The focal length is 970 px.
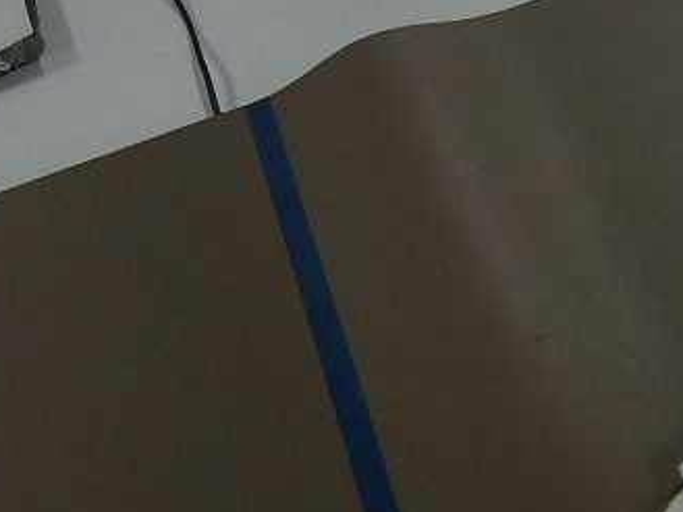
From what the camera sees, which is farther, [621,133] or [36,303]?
[36,303]

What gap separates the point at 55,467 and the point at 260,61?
0.901 ft

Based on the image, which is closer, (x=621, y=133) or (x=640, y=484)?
(x=640, y=484)

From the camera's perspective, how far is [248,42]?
53.5 centimetres

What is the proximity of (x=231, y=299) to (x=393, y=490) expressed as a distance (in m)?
0.088

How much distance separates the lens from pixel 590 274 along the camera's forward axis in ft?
0.985

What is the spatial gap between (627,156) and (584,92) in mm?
32

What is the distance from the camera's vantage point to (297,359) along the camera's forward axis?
312 mm

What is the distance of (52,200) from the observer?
36.9 centimetres

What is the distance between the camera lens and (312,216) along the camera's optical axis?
0.338m

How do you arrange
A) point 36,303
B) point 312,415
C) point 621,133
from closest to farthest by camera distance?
point 312,415 → point 621,133 → point 36,303

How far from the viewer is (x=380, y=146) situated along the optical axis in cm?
34.4

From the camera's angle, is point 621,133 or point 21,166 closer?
point 621,133

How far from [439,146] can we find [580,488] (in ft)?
0.429

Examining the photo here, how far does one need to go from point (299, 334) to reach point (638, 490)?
117mm

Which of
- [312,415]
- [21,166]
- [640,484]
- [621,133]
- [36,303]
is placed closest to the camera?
[640,484]

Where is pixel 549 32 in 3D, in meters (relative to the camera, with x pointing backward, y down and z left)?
(-0.353, -0.083, -0.077)

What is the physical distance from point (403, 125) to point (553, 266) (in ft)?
0.260

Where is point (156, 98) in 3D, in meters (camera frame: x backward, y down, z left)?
(-0.529, -0.083, 0.096)

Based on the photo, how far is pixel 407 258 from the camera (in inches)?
12.59

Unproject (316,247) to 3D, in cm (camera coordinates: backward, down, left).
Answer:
(-33.1, -0.3, 0.8)

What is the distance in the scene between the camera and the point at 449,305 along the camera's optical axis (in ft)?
1.008

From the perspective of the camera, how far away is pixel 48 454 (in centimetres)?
31.7
